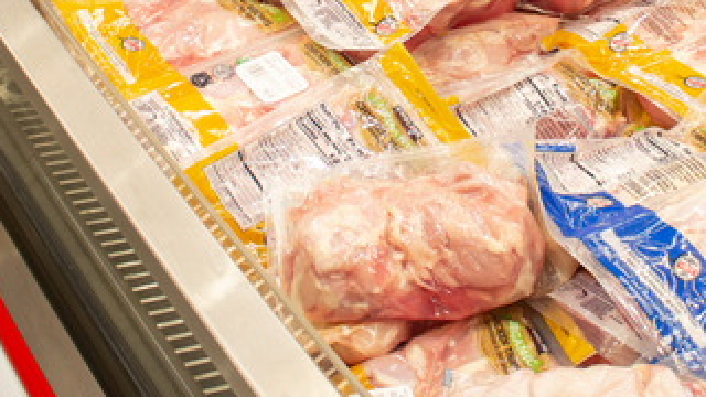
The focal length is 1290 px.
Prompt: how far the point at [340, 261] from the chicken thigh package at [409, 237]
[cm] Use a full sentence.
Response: The point at [340, 261] and the chicken thigh package at [409, 237] are 5.8 cm apart.

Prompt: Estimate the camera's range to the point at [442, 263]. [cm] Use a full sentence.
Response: The point at [442, 263] has a depth from the camera of 102.3 cm.

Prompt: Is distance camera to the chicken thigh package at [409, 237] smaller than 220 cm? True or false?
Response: True.

